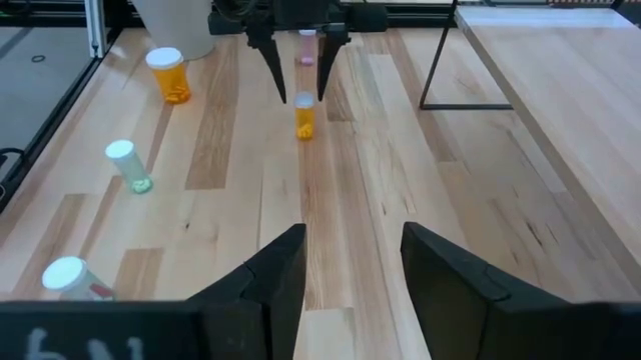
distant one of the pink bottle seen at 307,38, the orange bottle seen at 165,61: the pink bottle
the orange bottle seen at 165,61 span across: 4 centimetres
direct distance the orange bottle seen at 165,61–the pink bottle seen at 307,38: 23 centimetres
